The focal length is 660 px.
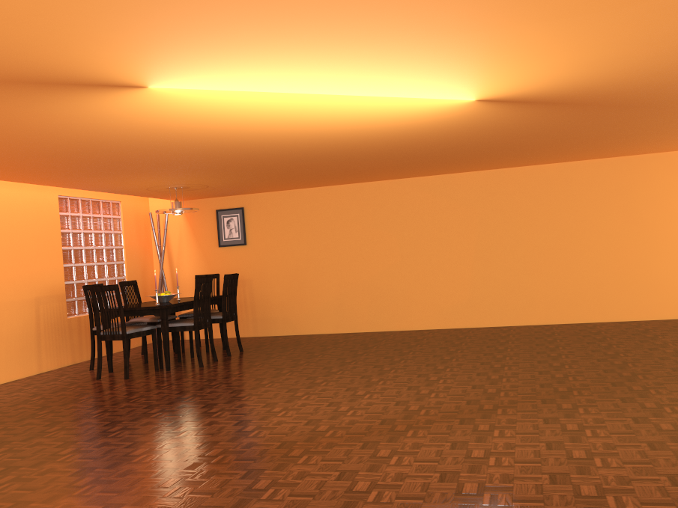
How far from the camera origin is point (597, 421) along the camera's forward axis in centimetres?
324

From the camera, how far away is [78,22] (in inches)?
84.2

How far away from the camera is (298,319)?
784 cm

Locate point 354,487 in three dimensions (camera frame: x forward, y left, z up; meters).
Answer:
(2.59, -0.06, -0.91)

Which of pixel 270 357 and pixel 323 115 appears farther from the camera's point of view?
pixel 270 357

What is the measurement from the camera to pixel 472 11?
2.28 meters

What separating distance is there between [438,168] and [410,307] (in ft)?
5.42

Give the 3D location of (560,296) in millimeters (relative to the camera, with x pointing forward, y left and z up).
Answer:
(7036, -2356, -455)

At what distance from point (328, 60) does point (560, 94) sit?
1598 millimetres

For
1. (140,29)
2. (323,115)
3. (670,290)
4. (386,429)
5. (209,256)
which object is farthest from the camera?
(209,256)

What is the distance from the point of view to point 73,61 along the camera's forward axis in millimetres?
2533

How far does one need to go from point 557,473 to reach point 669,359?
2.58 metres

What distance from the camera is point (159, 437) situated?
3593 mm

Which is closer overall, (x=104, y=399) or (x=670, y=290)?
(x=104, y=399)

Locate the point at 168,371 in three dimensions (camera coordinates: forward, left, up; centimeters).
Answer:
(584, 149, -103)

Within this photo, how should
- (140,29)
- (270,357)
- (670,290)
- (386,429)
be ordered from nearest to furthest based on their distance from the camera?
(140,29) < (386,429) < (270,357) < (670,290)

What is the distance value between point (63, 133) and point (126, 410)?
180 cm

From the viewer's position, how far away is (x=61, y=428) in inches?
157

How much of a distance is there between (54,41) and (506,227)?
563cm

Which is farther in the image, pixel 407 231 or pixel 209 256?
pixel 209 256

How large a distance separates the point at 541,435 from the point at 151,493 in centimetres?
175

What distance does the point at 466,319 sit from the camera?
7.31 metres

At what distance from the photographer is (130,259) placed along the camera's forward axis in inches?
310
